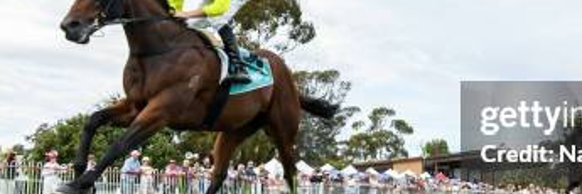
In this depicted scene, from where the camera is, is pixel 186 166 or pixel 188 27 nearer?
pixel 188 27

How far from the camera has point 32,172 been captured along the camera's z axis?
21771mm

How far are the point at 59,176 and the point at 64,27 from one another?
1639cm

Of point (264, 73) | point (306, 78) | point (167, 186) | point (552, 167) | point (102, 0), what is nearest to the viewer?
point (102, 0)

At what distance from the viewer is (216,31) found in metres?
7.60

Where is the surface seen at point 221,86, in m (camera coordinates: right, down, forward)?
(-0.56, -0.08, 7.43)

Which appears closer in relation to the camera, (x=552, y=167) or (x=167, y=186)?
(x=552, y=167)

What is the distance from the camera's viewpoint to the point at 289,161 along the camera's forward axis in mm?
8401

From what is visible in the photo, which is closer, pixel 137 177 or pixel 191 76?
pixel 191 76

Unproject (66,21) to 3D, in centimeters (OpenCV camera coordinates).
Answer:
(-160, -54, 657)

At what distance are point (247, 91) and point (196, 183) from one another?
17.3 meters

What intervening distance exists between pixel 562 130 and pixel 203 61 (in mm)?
12284

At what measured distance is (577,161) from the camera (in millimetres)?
17064

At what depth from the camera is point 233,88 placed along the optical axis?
24.8 feet

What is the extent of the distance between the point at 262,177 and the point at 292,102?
17.9 metres

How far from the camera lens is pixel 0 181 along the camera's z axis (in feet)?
66.2

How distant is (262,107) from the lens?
804cm

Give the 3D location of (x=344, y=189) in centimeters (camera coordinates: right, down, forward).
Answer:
(172, 295, 2860)

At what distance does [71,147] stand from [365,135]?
2975 centimetres

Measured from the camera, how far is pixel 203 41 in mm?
7351

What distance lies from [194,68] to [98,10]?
844 mm

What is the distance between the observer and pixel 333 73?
161 ft

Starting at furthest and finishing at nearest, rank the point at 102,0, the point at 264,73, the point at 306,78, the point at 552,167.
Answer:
the point at 306,78, the point at 552,167, the point at 264,73, the point at 102,0
